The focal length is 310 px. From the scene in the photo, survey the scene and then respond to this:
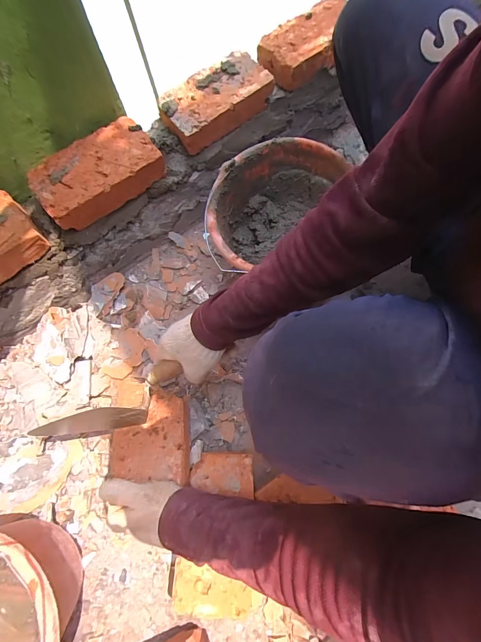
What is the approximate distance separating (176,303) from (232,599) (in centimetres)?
45.1

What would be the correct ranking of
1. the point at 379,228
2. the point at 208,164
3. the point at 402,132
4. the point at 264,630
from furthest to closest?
the point at 208,164 → the point at 264,630 → the point at 379,228 → the point at 402,132

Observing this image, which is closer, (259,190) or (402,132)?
(402,132)

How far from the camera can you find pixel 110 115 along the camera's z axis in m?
0.509

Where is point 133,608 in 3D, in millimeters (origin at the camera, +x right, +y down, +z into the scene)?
(-153, 409, 441)

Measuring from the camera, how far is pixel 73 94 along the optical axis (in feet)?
1.496

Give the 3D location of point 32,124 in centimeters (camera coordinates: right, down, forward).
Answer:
(-29.9, -28.3, 44.6)

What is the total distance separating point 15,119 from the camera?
1.414ft

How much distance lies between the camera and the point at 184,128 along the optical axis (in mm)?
504

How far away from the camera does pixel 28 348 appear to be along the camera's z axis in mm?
561

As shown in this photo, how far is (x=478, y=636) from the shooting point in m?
0.175

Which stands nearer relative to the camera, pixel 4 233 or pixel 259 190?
pixel 4 233

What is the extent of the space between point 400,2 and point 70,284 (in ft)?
1.937

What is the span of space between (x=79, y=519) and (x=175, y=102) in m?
0.679

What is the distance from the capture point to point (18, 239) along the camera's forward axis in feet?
1.469

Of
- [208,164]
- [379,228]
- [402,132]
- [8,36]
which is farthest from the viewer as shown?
[208,164]

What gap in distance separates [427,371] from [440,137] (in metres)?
0.165

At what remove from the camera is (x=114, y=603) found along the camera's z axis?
1.458ft

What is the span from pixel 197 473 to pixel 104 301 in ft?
1.127

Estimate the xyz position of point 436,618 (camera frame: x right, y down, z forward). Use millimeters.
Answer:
(125, 189, 198)

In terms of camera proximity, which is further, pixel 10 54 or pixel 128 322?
pixel 128 322

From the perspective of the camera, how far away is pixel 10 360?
557 mm

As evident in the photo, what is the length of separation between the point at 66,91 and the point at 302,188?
0.395 m
